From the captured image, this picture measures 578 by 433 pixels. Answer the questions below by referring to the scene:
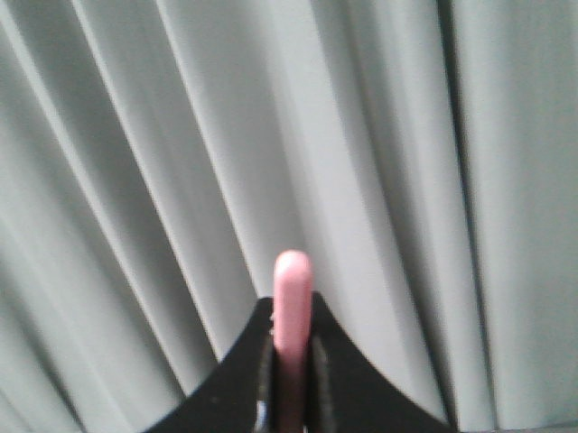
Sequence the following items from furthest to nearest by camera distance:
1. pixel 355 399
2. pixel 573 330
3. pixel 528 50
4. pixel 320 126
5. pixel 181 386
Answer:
pixel 181 386 → pixel 573 330 → pixel 320 126 → pixel 528 50 → pixel 355 399

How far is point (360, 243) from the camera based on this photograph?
1.558 ft

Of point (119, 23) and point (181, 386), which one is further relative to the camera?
point (181, 386)

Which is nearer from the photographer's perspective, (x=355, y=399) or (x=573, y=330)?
(x=355, y=399)

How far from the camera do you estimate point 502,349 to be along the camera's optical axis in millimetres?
481

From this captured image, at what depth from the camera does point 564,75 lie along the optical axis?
0.39m

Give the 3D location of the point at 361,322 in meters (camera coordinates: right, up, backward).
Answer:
(0.089, -0.137, -0.525)

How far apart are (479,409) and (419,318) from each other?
0.387 feet

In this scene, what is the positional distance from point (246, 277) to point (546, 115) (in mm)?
371

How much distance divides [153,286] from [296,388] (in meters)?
0.51

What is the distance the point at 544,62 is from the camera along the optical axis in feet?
1.25

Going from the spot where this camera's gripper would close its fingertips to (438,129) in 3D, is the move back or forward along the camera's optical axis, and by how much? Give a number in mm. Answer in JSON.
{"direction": "forward", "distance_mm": 291}

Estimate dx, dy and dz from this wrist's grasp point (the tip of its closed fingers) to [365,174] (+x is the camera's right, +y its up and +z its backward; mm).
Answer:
(76, 63, -329)

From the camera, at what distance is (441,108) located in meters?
0.40

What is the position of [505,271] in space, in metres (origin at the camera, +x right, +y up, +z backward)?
(0.219, -0.065, -0.448)

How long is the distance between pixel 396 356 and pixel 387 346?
0.01m

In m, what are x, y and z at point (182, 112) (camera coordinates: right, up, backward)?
(-0.114, 0.104, -0.494)

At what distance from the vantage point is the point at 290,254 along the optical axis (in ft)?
0.28

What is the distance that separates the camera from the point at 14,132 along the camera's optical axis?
1.692 feet

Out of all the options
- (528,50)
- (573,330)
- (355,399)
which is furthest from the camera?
(573,330)

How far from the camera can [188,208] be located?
0.53m

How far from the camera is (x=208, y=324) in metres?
0.57

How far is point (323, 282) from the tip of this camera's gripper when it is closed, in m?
0.44

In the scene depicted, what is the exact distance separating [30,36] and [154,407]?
497mm

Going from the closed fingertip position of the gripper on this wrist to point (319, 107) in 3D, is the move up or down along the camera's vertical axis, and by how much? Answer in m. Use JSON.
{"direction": "up", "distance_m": 0.127}

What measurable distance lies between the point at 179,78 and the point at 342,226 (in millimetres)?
237
